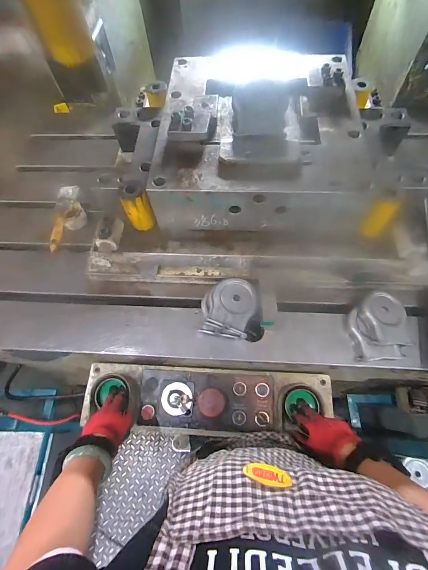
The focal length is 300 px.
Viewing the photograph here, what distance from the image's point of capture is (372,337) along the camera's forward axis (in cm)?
61.2

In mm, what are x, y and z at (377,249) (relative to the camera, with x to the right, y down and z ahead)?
(322, -70, 584)

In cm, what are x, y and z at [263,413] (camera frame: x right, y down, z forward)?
(10.9, 28.2, 64.9)

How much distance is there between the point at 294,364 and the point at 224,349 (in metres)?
0.165

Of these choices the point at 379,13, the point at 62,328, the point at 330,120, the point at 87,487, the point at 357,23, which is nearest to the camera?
the point at 87,487

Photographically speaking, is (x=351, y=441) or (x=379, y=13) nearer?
(x=351, y=441)

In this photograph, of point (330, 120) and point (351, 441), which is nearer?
point (351, 441)

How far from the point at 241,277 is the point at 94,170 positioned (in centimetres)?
62.6

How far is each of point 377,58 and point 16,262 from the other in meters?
1.423

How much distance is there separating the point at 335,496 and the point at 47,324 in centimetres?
65.8

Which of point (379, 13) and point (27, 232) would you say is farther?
point (379, 13)

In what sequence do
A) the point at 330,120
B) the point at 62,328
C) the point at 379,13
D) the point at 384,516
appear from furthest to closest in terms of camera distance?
the point at 379,13 → the point at 62,328 → the point at 330,120 → the point at 384,516

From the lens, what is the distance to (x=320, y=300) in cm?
67.6

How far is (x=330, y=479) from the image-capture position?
11.46 inches

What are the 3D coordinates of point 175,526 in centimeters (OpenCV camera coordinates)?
(-3.1, 19.5, 23.8)

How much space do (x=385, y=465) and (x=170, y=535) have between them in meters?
0.353

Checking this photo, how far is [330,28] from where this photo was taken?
4.475 ft

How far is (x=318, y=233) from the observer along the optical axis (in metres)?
0.582

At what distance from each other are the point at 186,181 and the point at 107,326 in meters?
0.380

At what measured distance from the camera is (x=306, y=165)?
0.510 metres

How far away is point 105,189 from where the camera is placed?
1.994 ft

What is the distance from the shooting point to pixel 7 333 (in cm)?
68.1

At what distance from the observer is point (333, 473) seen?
0.991ft
